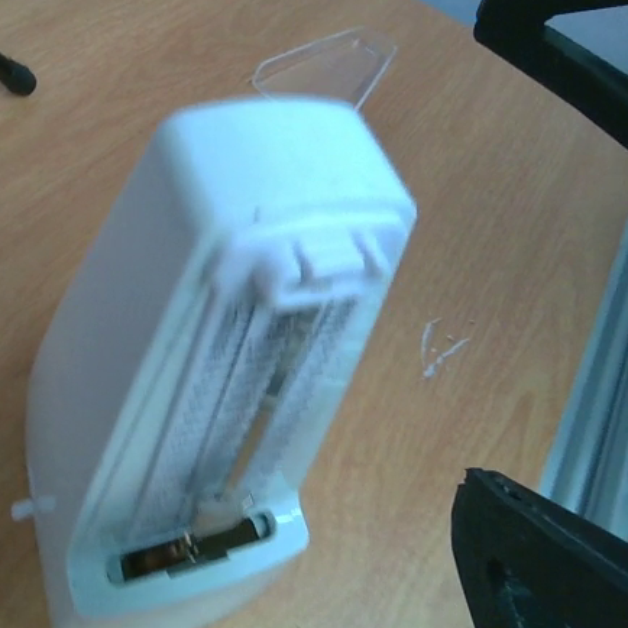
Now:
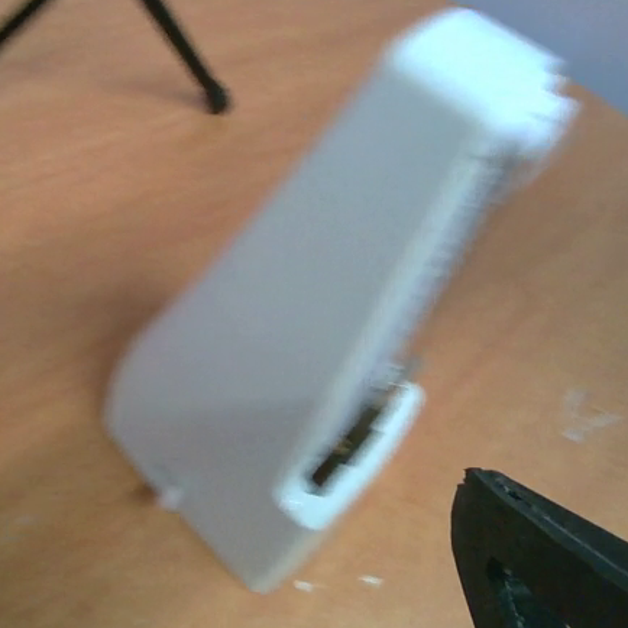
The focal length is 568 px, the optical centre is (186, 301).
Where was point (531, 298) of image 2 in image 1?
hidden
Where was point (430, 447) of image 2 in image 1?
hidden
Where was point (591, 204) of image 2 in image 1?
[425, 120]
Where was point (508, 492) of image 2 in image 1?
on the gripper
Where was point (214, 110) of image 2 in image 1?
[17, 92]
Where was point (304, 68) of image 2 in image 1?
[116, 20]
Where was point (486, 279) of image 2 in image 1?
hidden
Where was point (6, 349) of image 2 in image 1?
out of view
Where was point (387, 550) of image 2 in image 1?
hidden
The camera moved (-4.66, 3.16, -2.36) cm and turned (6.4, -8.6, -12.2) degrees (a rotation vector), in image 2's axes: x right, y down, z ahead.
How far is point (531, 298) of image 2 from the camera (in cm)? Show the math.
Same point in image 1: hidden, so can't triangulate
Estimated depth ≈ 36.5 cm
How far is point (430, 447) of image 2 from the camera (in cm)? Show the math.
Same point in image 1: hidden, so can't triangulate
Estimated depth ≈ 28.6 cm
